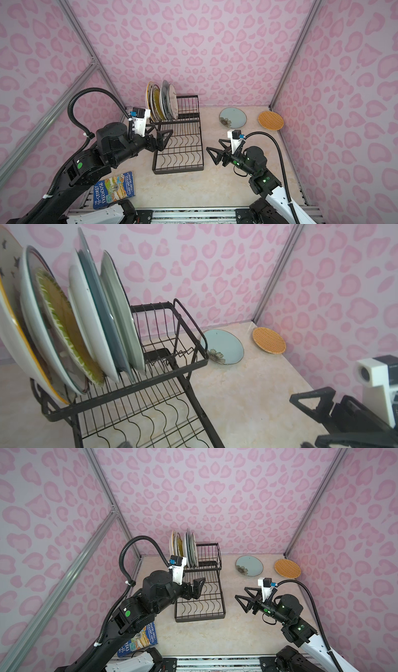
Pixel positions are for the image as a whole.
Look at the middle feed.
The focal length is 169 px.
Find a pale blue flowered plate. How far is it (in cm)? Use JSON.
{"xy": [223, 346], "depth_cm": 76.6}
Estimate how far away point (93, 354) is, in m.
0.23
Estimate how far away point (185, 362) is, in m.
0.65
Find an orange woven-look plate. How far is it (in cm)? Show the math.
Pixel: (269, 340)
Edges: (252, 331), (286, 350)
Apparent span = sqrt((286 - 252)^2 + (350 - 331)^2) = 39 px
Physical span ≈ 18.3 cm
Distance = focal length * physical span / apparent span = 169 * 18.3 / 39 = 79.3 cm
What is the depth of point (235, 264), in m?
0.70
